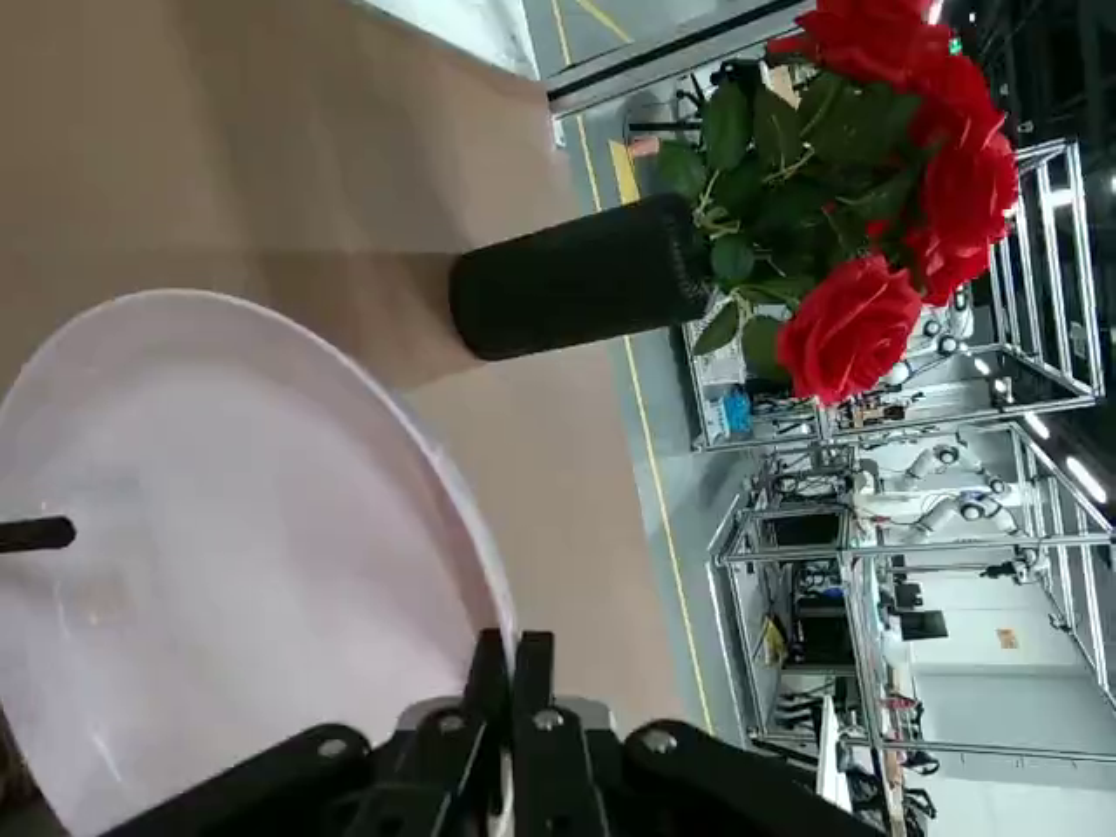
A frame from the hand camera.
Can you estimate how far the plate seen at (281, 567) is from the black vase seen at (618, 271)?
A: 347 mm B: 37 mm C: 78 mm D: 165 mm
Answer: A
Would you mind estimating how wide the black vase seen at (618, 271) is?
A: 62 mm B: 88 mm
Answer: B
How far back from the lens is the plate seen at (281, 567)?
A: 184 mm B: 401 mm
Answer: A
